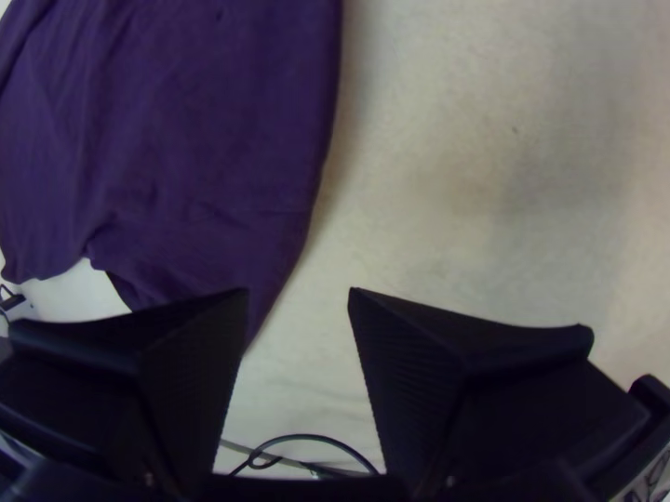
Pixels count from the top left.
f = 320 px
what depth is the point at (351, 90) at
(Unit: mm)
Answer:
132 mm.
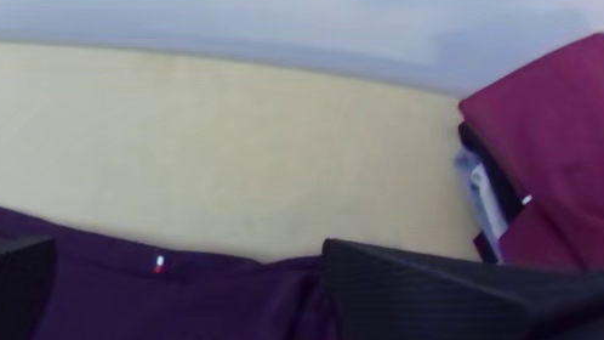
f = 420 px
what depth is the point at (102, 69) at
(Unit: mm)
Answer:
405 mm.
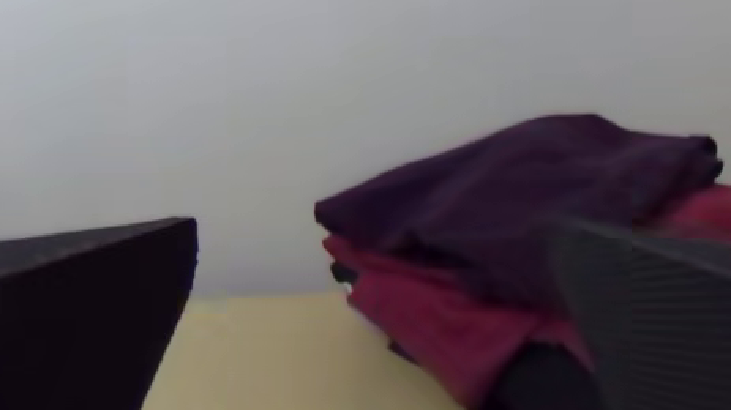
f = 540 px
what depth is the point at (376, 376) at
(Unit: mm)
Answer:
422 mm.
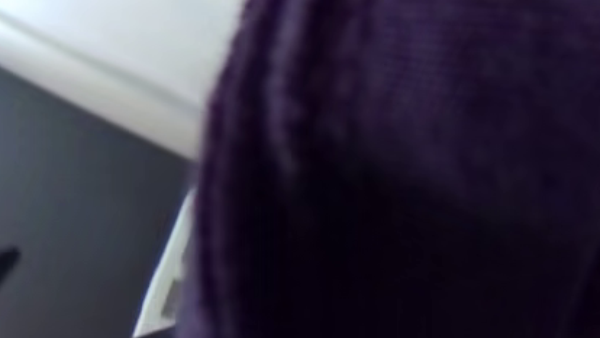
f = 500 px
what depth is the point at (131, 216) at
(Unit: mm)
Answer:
1630 mm.
